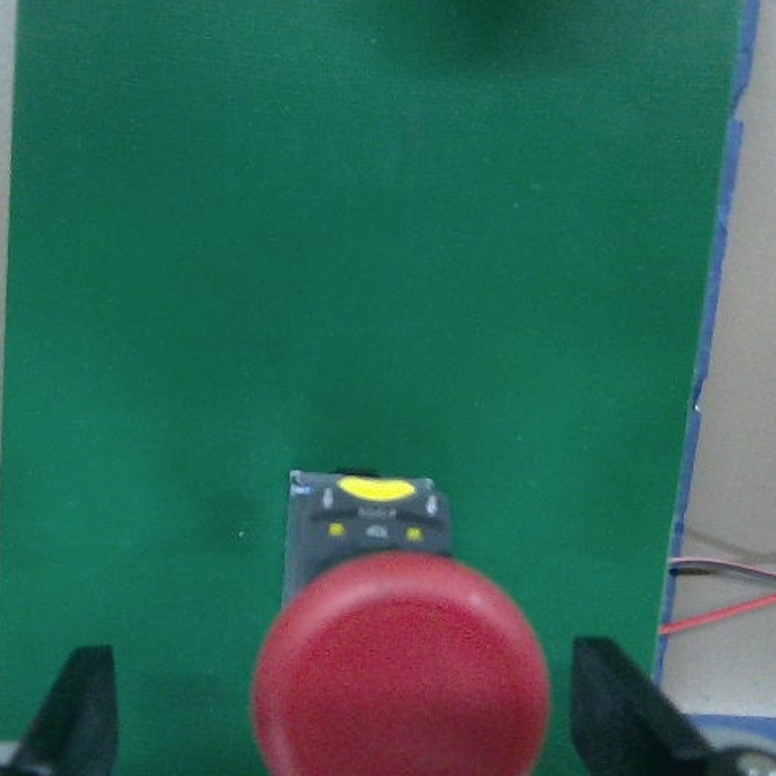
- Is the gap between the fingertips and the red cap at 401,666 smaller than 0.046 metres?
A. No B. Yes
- B. Yes
